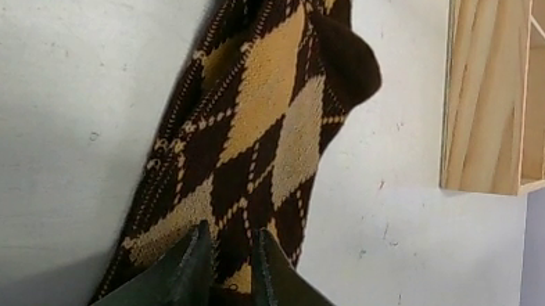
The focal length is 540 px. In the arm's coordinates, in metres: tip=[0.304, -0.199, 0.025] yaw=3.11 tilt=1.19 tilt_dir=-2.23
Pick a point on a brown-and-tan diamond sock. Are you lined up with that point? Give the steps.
Brown-and-tan diamond sock: pixel (278, 72)
Going straight down, the gripper lands at: (180, 232)
Gap right in the image ~ 0.026 m
Gap up in the image ~ 0.049 m
Image right, in the arm's axes = (cos(yaw), sin(yaw)) = (cos(3.11), sin(3.11)) = (-1.000, 0.032)
Image up, in the arm's axes = (-sin(yaw), cos(yaw)) = (-0.032, -1.000)
Move = gap right * image right + gap up * image up = 0.026 * (-1.000, 0.032) + 0.049 * (-0.032, -1.000) = (-0.028, -0.048) m
Target = tip + move = (0.304, -0.199) + (-0.028, -0.048) = (0.276, -0.247) m
Length of the move = sqrt((-0.028)**2 + (-0.048)**2) = 0.056 m
Lined up (within 0.02 m)? 0.056 >= 0.02, so no
